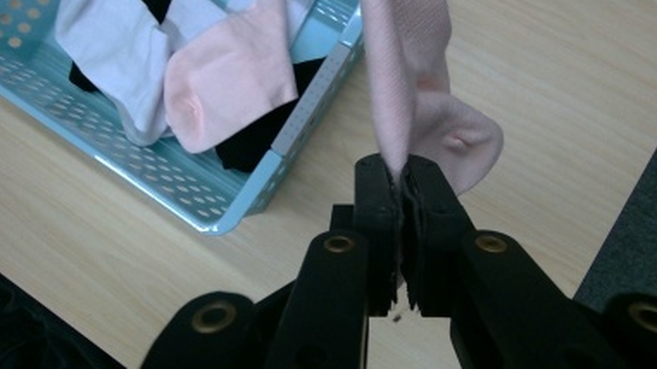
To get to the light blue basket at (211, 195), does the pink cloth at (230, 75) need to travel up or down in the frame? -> down
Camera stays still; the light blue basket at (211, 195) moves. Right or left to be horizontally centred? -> right
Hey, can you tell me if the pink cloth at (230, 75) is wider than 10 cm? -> no
